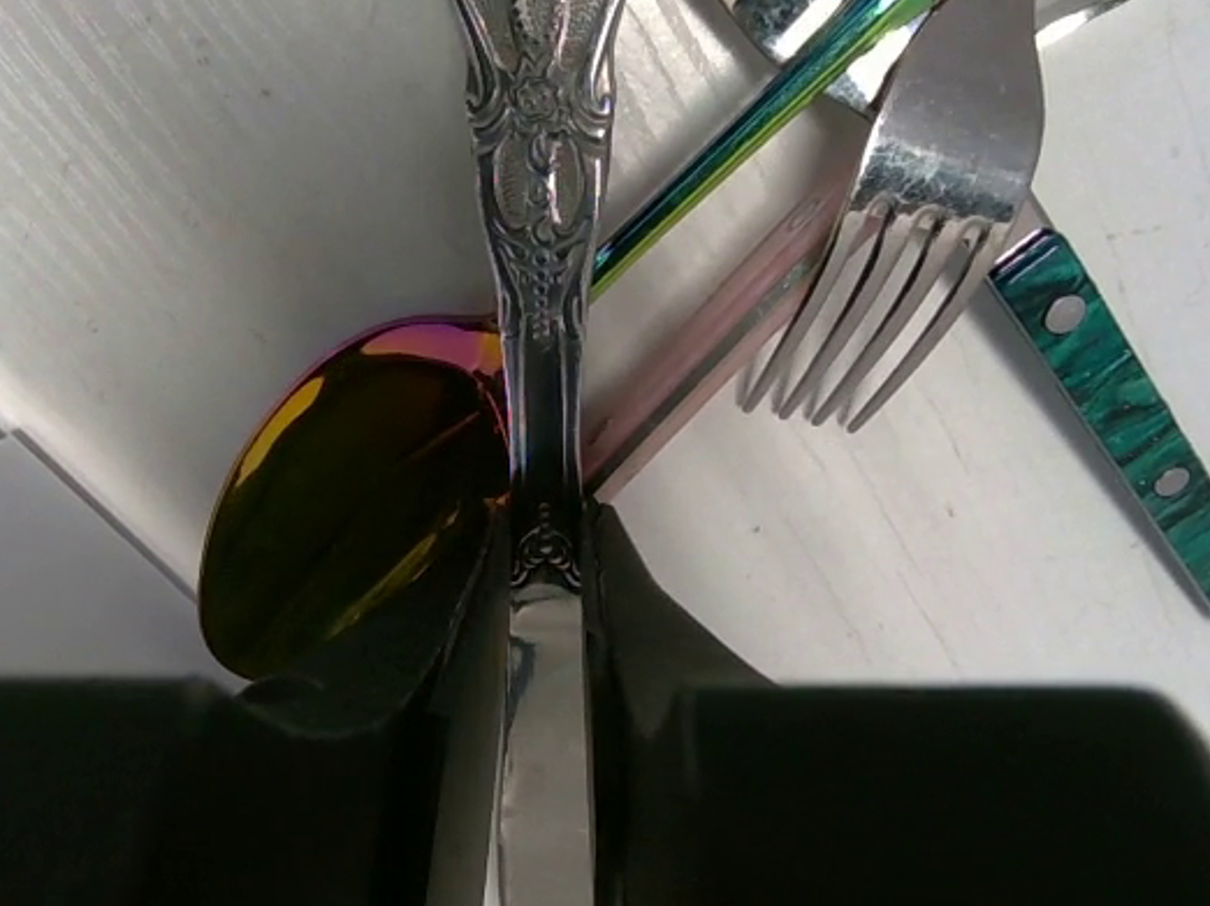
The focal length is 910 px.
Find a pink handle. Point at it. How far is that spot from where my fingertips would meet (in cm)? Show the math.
Where the fingertips would meet: pixel (548, 520), depth: about 14.9 cm
Pink handle: pixel (759, 300), depth: about 14.8 cm
Ahead = object depth - fingertip depth = 14.8 - 14.9 = -0.1 cm
Right of the fingertips: about 3.4 cm
Down from the fingertips: about -3.6 cm
Straight-line distance = sqrt(ahead^2 + right^2 + down^2) = sqrt((-0.1)^2 + 3.4^2 + (-3.6)^2) = 5.0 cm
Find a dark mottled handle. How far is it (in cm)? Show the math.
Position in the image: (1041, 283)
Edge pixels: (1111, 461), (1174, 418)
Span in the image = sqrt((1174 - 1111)^2 + (461 - 418)^2) = 76 px
True span: about 1.3 cm
Depth = focal length * true span / span in the image = 910 * 1.3 / 76 = 15.6 cm
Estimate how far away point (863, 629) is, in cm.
18.3
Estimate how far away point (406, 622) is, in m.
0.092
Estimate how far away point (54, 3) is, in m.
0.118
